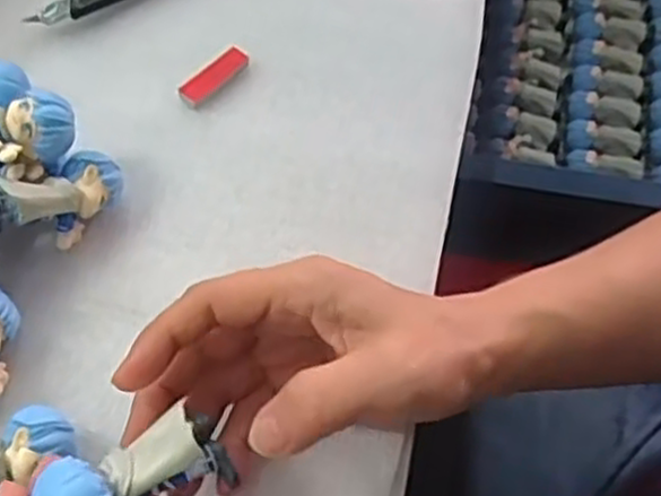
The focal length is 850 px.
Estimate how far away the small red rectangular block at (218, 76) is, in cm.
40.2
